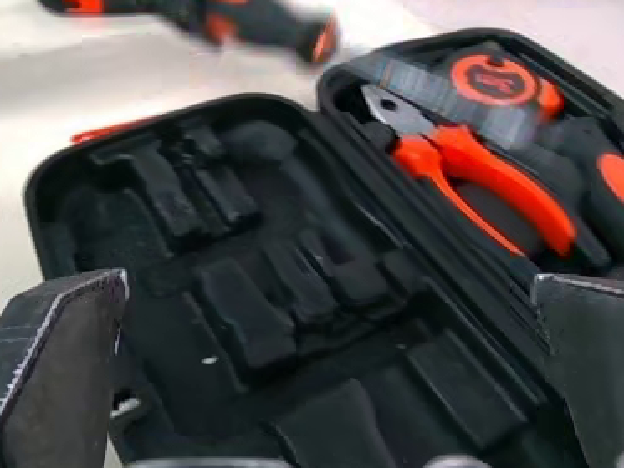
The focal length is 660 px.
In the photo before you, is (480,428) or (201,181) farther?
(201,181)

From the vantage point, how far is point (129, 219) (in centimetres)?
30.0

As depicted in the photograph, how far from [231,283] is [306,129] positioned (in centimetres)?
10.2

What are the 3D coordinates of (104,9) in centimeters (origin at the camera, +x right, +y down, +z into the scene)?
(-13.1, -14.3, 42.0)

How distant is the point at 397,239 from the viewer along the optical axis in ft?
0.920

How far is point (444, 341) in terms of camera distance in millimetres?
255

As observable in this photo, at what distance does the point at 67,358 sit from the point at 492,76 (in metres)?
0.329

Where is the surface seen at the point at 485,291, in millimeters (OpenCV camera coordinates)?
(68, 23, 257)

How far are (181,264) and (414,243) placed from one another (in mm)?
100

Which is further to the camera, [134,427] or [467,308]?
[467,308]

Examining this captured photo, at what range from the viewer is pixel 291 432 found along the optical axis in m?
0.217

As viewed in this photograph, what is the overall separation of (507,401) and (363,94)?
179 millimetres

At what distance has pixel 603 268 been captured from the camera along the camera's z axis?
0.275 m

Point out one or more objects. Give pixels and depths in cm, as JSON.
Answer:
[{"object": "tape measure", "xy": [497, 81], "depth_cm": 35.8}]

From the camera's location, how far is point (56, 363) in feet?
0.228

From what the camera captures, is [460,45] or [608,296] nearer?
[608,296]

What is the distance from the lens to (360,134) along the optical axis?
0.320 m

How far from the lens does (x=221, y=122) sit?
1.080ft
